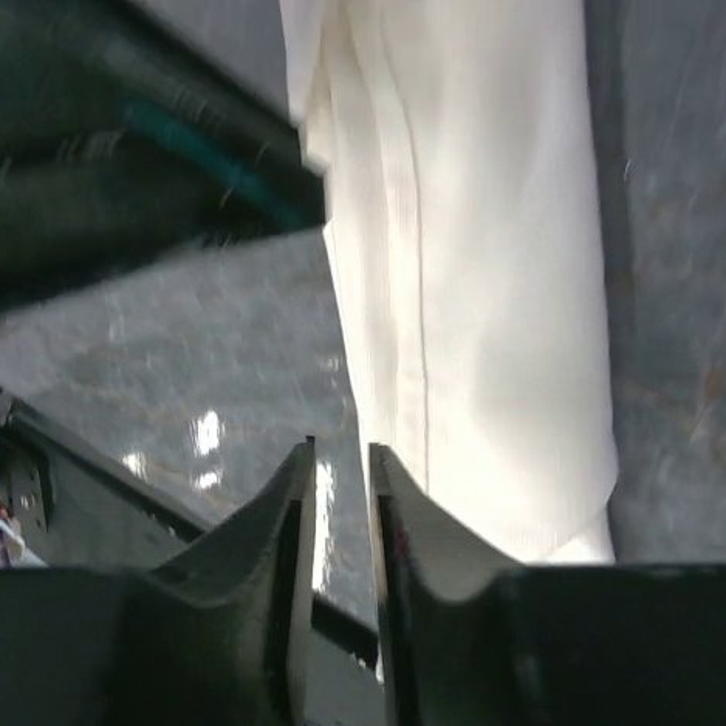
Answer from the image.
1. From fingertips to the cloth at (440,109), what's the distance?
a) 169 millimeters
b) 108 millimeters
b
